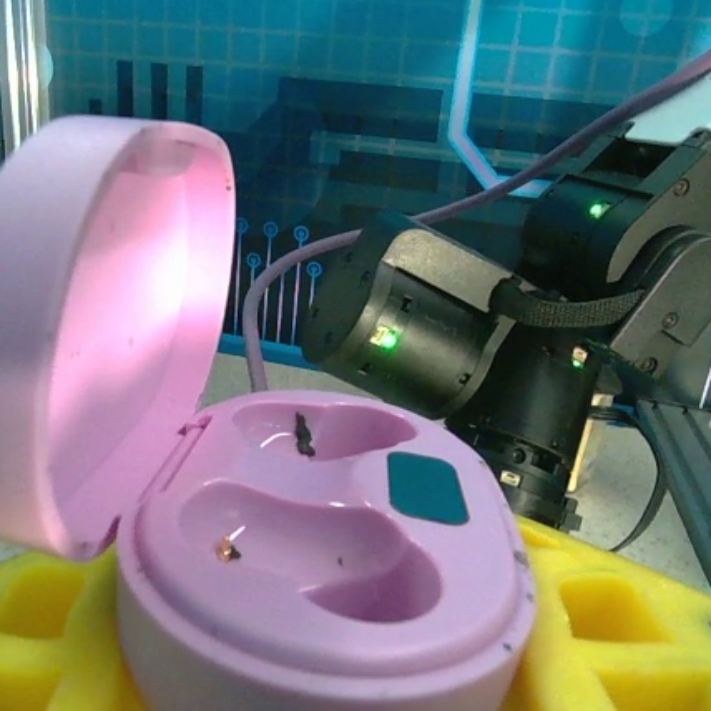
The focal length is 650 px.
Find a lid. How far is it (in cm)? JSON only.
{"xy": [82, 313], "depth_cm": 6.5}
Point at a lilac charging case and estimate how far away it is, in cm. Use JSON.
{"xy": [205, 499], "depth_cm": 6.2}
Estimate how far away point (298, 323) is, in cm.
76.4
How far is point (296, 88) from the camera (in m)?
0.685
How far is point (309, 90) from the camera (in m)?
0.682
